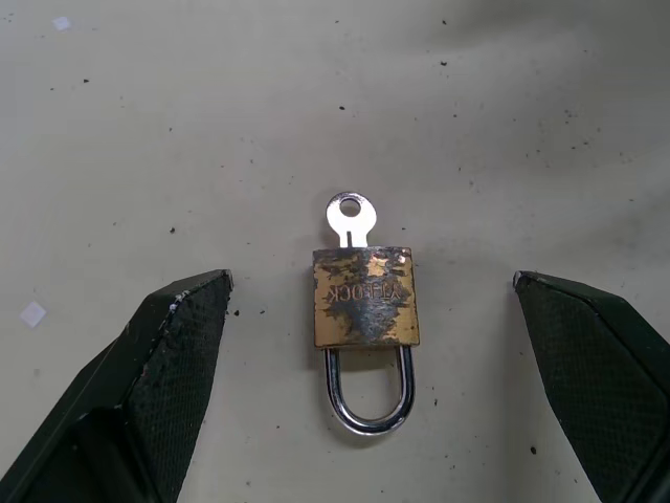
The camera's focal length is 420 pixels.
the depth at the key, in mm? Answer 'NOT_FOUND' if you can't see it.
It's about 107mm away.
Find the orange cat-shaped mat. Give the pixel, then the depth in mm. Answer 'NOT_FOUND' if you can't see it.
NOT_FOUND
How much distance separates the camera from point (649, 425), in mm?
It's 60mm away.
